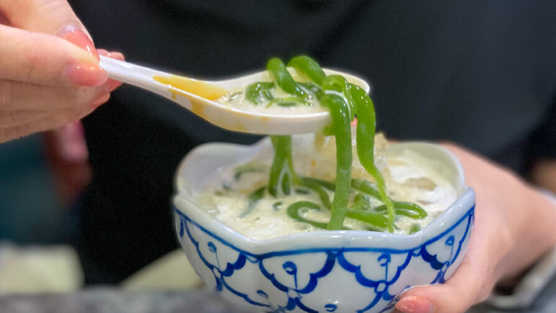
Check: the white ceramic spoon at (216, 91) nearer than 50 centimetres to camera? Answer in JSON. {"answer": true}
